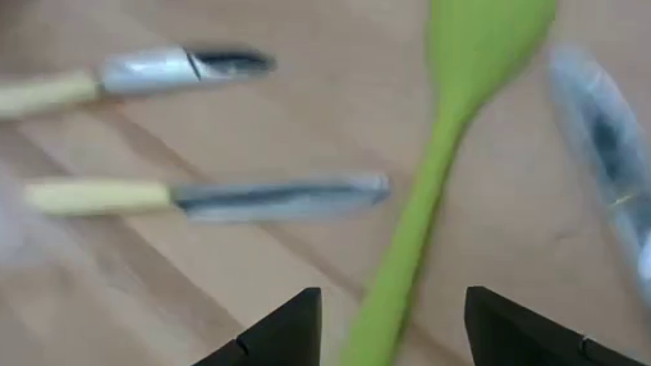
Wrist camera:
In comparison to the knife at column 601, row 129, how is the handle at column 67, row 197 placed relative to the camera: farther or closer?
Answer:
Farther
In this wrist-camera shot, is the knife at column 601, row 129 to the right or the left of the handle at column 67, row 197?
Answer:
Right
Using the knife at column 601, row 129 as the origin, is the handle at column 67, row 197 up or down along the image's vertical axis?
Answer:
Down
